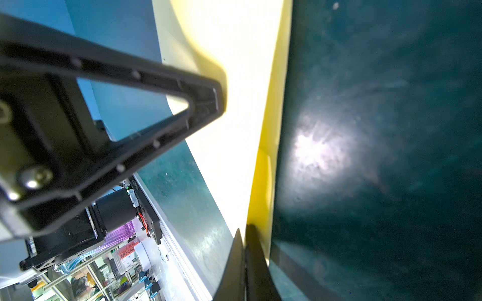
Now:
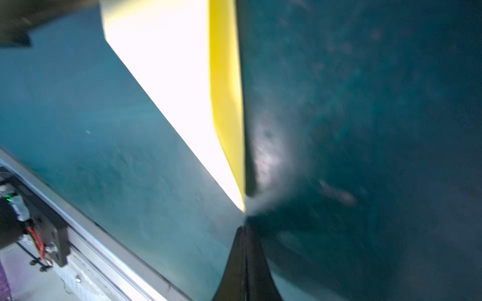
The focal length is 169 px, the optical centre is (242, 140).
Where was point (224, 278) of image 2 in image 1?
on the gripper
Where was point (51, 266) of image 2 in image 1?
[152, 236]
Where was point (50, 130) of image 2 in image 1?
hidden
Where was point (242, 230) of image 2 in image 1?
on the gripper
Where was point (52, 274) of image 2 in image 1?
[153, 241]
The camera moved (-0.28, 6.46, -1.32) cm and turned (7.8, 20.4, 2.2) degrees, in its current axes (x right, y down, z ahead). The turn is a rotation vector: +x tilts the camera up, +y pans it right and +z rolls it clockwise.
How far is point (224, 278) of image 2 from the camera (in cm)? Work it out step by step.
Match in image 1: it moves with the camera, so can't triangulate
Depth by eye: about 6.3 cm
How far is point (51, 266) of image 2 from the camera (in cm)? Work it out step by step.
Match in image 1: (152, 236)
Lens distortion: small, but non-square pixels can throw off triangulation
Depth by eye: about 25.4 cm
